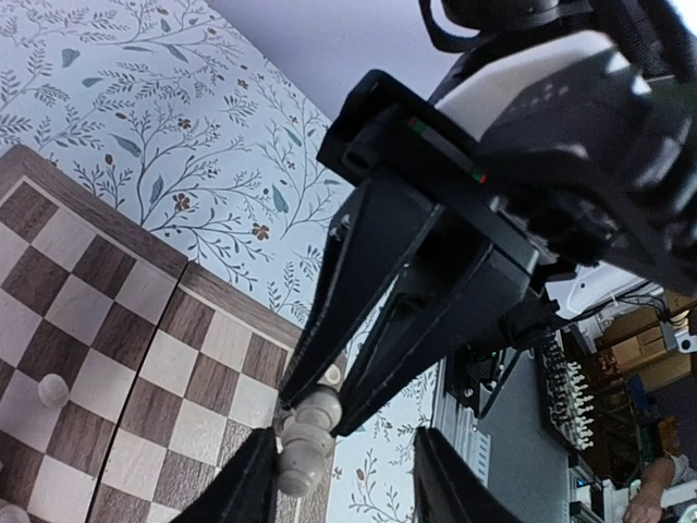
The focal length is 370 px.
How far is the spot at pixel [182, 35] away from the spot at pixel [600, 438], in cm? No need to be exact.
Just about 384 cm.

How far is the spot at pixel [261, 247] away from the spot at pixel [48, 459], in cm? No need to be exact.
Just about 23 cm.

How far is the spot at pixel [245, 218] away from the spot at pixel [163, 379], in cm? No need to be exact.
Just about 17 cm.

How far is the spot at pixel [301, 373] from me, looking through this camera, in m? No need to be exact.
The camera is 0.11 m from the spot at pixel [301, 373].

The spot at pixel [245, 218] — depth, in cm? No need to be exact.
About 31 cm.

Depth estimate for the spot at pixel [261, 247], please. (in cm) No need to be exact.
Its depth is about 31 cm.

